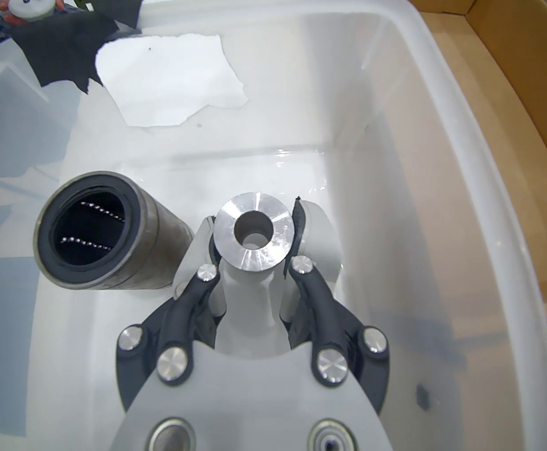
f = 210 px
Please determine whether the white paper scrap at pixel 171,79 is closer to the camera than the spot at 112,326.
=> Yes.
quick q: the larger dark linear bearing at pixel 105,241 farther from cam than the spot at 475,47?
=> No.
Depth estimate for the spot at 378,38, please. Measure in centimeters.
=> ~8.9 centimeters.
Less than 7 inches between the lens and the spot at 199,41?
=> Yes.
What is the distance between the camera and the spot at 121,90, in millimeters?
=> ~107 millimeters.
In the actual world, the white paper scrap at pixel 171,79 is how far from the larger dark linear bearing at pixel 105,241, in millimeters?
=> ~97 millimeters.
